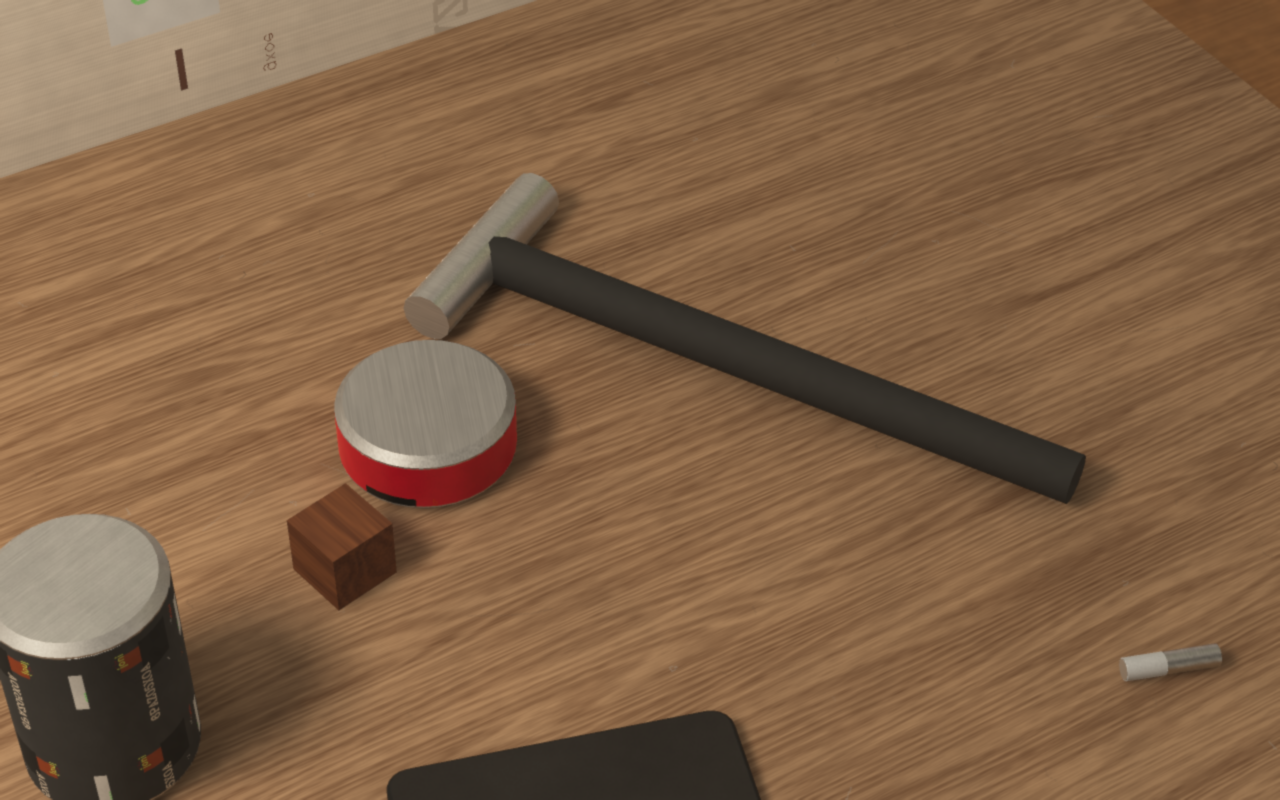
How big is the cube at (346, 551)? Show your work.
Real span: about 4.6 cm
Opposite edges: (314, 503), (371, 588)
Span in the image = sqrt((371 - 314)^2 + (588 - 503)^2) = 102 px
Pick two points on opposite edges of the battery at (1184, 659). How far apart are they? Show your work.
Real span: about 4.6 cm
Opposite edges: (1120, 670), (1221, 654)
Span in the image = sqrt((1221 - 1120)^2 + (670 - 654)^2) = 102 px
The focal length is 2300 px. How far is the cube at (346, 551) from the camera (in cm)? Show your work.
Distance from the camera = focal length * real span / span in the image = 2300 * 4.6 / 102 = 103.7 cm
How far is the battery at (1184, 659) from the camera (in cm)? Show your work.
Distance from the camera = focal length * real span / span in the image = 2300 * 4.6 / 102 = 103.7 cm
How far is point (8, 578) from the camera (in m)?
0.90
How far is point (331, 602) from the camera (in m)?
1.03
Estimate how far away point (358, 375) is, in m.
1.09
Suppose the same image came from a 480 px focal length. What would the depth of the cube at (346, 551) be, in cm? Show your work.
Distance from the camera = focal length * real span / span in the image = 480 * 4.6 / 102 = 21.6 cm
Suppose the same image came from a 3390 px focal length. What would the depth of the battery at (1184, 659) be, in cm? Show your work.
Distance from the camera = focal length * real span / span in the image = 3390 * 4.6 / 102 = 152.9 cm
